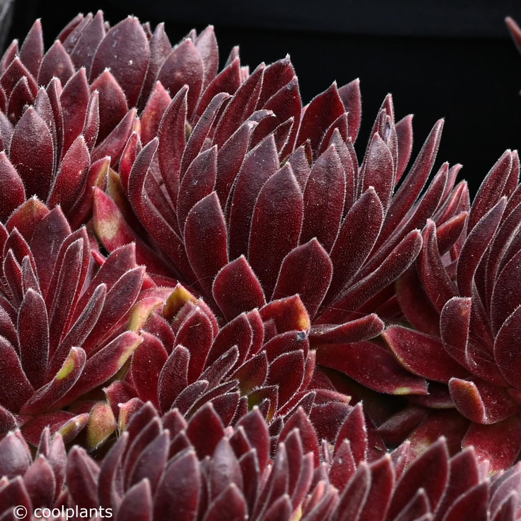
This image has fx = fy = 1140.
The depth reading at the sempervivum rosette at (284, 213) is 20.2 cm.
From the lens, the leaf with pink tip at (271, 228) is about 20.4 cm away.
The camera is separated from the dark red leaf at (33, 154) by 21.2 cm.
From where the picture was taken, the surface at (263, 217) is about 20.3 cm away.
